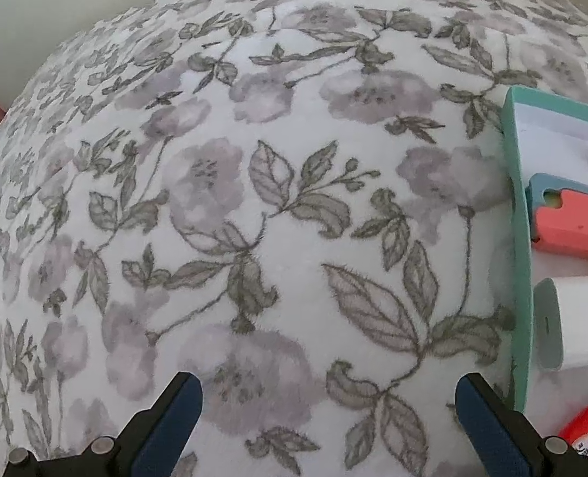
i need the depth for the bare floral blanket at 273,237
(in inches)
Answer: About 7.3 inches from the camera.
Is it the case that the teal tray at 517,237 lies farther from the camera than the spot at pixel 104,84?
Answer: No
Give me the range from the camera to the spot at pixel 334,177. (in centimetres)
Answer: It's about 19.1 centimetres away.
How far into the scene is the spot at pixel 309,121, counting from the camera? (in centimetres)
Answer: 21.3 centimetres, roughly.
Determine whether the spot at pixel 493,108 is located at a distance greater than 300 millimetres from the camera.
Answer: No
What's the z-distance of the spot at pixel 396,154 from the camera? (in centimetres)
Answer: Close to 18.7 centimetres.
